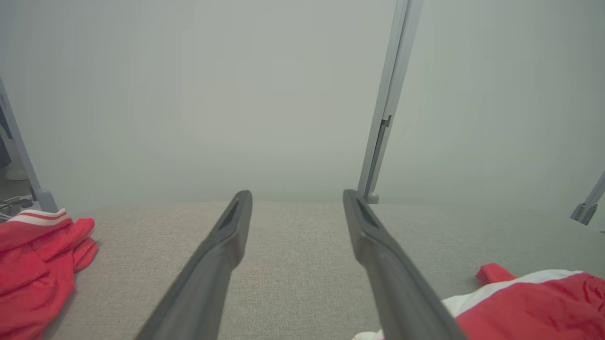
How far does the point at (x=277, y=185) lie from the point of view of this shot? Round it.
Looks like 73 centimetres.
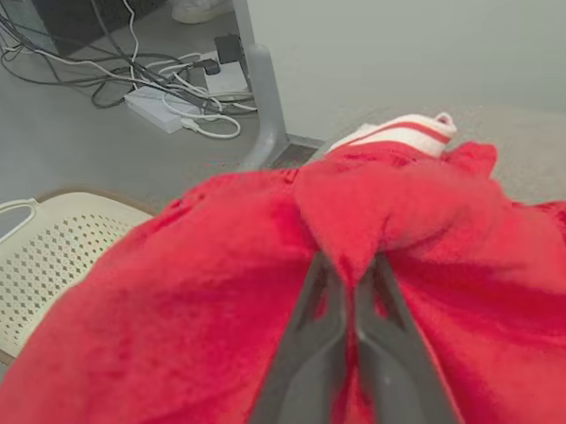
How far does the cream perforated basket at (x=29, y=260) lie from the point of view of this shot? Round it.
Looks like 67 centimetres.
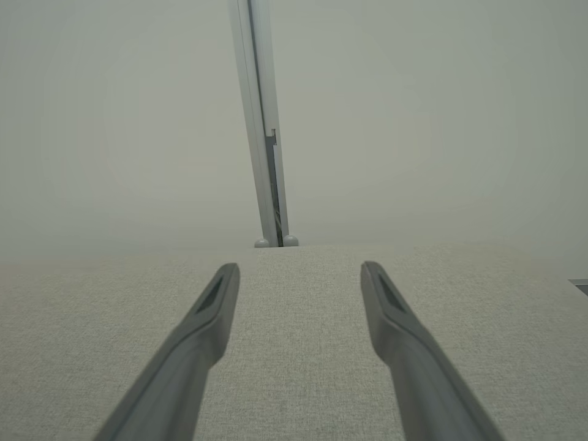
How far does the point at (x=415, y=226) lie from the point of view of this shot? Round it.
Looks like 75 centimetres.
